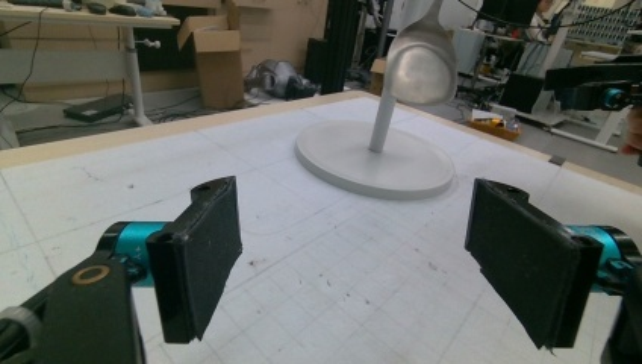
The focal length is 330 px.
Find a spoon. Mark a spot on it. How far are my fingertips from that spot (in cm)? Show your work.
Where the fingertips would meet: pixel (349, 203), depth ~ 11.4 cm
Spoon: pixel (420, 82), depth ~ 36.3 cm
Forward = object depth - fingertip depth = 36.3 - 11.4 = 24.9 cm
Right of the fingertips ~ 10.0 cm
Down from the fingertips ~ -11.7 cm
Total distance = sqrt(forward**2 + right**2 + down**2) = sqrt(24.9**2 + 10.0**2 + (-11.7)**2) = 29.3 cm
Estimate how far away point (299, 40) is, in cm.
316.3
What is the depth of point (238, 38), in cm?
207.8
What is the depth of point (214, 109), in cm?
233.4
